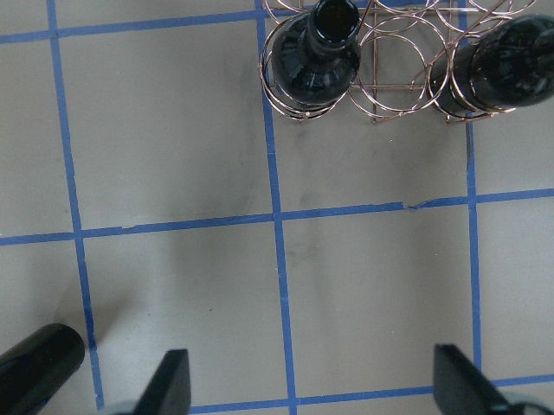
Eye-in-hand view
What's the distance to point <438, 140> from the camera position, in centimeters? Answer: 48.0 centimeters
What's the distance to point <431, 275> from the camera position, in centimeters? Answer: 49.5 centimeters
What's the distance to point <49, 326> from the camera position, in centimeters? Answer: 47.9 centimeters
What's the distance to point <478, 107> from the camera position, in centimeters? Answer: 36.6 centimeters
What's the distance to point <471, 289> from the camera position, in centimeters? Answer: 49.7 centimeters
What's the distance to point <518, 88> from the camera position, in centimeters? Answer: 31.4 centimeters
